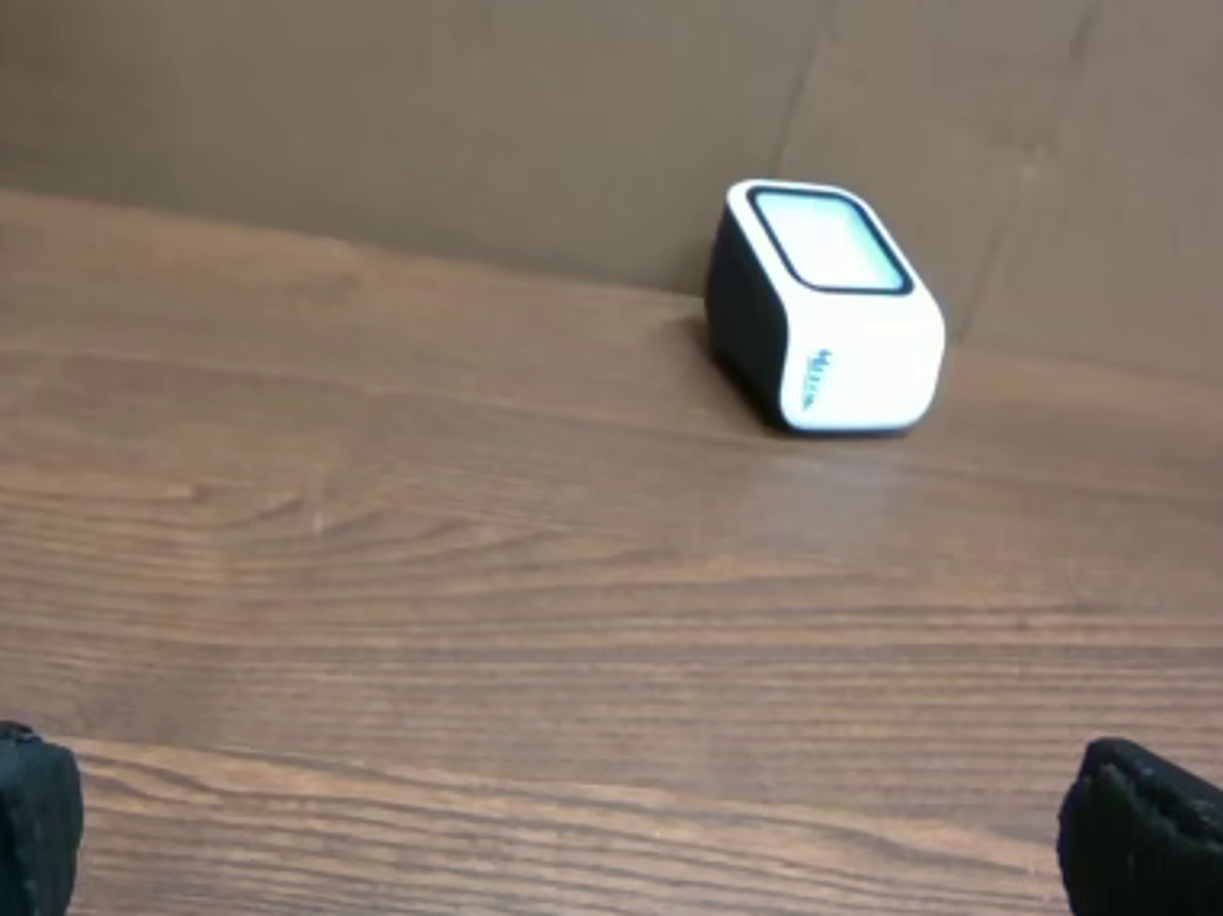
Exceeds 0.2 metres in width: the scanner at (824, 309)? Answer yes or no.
no

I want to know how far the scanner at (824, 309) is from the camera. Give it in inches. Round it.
19 inches

